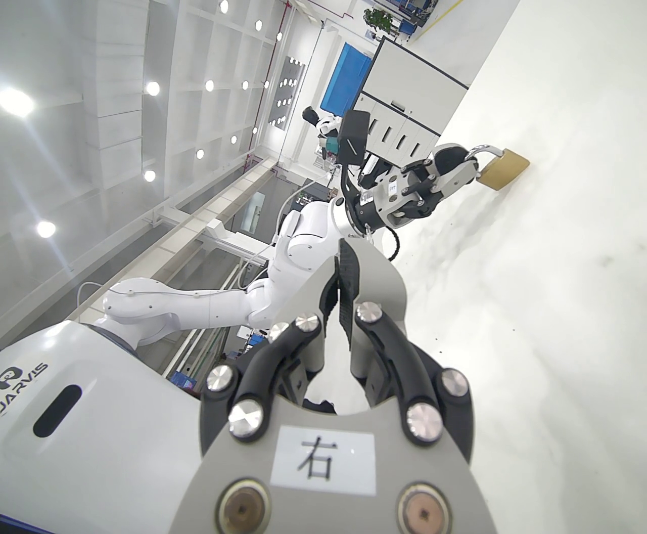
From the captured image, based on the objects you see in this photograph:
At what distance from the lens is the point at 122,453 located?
0.967 feet

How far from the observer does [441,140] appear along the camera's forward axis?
1.647ft

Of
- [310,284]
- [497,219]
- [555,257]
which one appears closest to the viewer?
[310,284]

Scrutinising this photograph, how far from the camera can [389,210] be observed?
0.292 m

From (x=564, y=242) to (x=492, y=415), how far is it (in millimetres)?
151

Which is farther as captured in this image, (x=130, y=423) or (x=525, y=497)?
(x=130, y=423)

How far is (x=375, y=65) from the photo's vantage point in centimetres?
169.7

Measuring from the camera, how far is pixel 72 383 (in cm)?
30.8

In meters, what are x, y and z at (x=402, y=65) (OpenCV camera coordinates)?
(0.564, -1.353, 1.685)

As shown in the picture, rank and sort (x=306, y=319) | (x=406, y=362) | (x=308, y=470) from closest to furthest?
(x=308, y=470)
(x=406, y=362)
(x=306, y=319)

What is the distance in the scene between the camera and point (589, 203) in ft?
0.570

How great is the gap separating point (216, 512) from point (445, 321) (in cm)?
29.9

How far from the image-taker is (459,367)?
24.0 cm

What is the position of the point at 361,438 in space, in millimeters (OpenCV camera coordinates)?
(9, 42, 54)

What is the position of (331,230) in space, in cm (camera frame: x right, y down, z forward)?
(1.2, -3.4, 34.6)

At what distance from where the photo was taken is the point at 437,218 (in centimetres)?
40.0

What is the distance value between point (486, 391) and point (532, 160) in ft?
0.777

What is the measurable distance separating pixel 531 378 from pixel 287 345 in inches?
7.82

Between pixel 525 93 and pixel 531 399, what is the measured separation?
0.352m

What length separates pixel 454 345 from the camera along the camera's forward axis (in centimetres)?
26.0

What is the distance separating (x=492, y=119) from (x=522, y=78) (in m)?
0.058

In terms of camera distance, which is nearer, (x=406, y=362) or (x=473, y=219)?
(x=406, y=362)

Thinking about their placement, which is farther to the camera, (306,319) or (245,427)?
(306,319)
